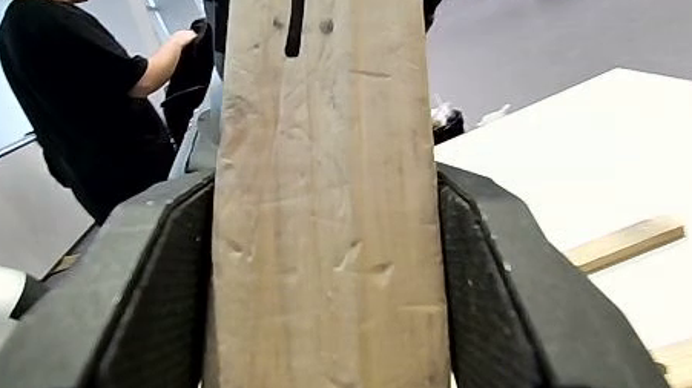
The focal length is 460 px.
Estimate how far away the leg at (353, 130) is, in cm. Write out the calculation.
Real span ~ 3.6 cm
Opposite edges: (221, 130), (431, 130)
Span in pixels = 431 - 221 = 210 px
Distance = focal length * real span / span in pixels = 460 * 3.6 / 210 = 7.9 cm
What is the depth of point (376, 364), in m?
0.071
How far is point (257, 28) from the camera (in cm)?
8.3
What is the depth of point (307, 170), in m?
0.077
